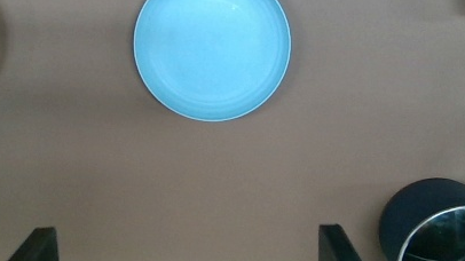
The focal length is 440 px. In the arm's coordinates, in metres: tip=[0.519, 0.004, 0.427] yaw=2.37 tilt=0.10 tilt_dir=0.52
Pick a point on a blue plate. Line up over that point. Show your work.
Blue plate: pixel (212, 31)
Where the gripper would land: (216, 48)
Offset right in the picture ≈ -0.005 m
Offset up in the picture ≈ 0.021 m
Picture right, in the arm's axes = (cos(yaw), sin(yaw)) = (cos(2.37), sin(2.37)) = (-0.717, 0.697)
Picture up, in the arm's axes = (-sin(yaw), cos(yaw)) = (-0.697, -0.717)
Move = offset right × picture right + offset up × picture up = -0.005 × (-0.717, 0.697) + 0.021 × (-0.697, -0.717) = (-0.011, -0.019) m
Goal = tip + move = (0.519, 0.004) + (-0.011, -0.019) = (0.508, -0.015) m
Length of the move = √((-0.011)² + (-0.019)²) = 0.022 m
Lined up already (within 0.02 m)? 0.022 ≥ 0.02, so no
